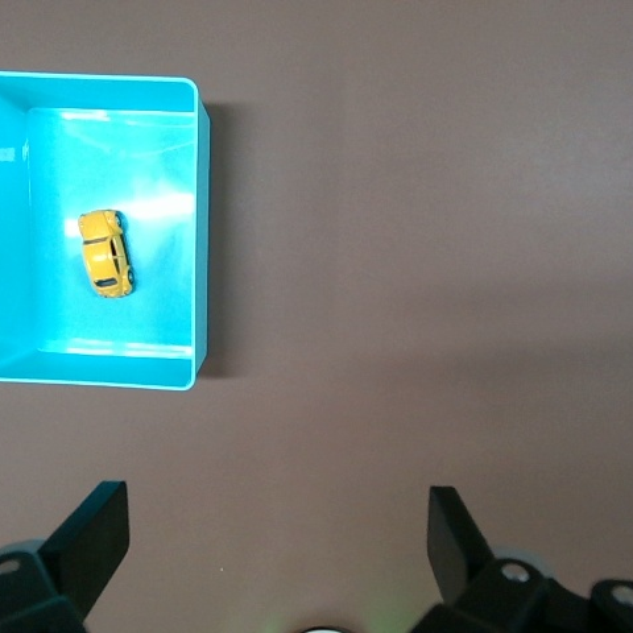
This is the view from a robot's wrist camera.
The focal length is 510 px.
**Question:** Does the yellow beetle car measure under 29 mm across? True or false?
**Answer:** False

**Question:** Without touching the camera, which way should the yellow beetle car be moved sideways so that it's centred horizontally in the frame?
**Answer:** Right

**Question:** Picture-wise, does getting the yellow beetle car to the teal bin located at (87, 371) require moving it down or up?
**Answer:** Down

**Question:** With the wrist camera held in place, toward which side should the teal bin located at (87, 371) be moved to centre it horizontally in the image?
**Answer:** Right

